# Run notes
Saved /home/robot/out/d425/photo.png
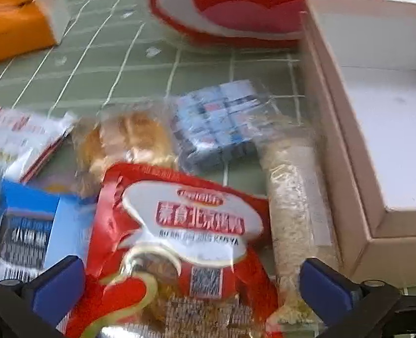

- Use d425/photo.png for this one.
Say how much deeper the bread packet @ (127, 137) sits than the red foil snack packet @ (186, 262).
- 6.4 centimetres.
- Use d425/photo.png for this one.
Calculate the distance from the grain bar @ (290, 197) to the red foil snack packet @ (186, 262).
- 6.4 centimetres.
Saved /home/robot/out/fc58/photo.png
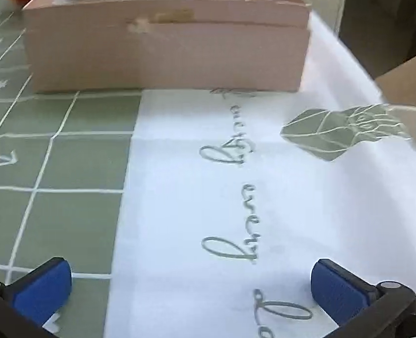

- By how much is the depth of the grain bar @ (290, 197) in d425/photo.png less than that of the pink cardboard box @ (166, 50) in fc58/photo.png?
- 5.5 centimetres.
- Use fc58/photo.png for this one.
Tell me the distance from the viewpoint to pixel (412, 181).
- 18.1 centimetres.
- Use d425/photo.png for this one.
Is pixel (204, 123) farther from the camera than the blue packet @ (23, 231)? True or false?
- True.
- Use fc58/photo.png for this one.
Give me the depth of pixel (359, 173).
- 19.2 centimetres.
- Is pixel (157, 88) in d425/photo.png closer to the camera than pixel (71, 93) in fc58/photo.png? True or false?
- False.
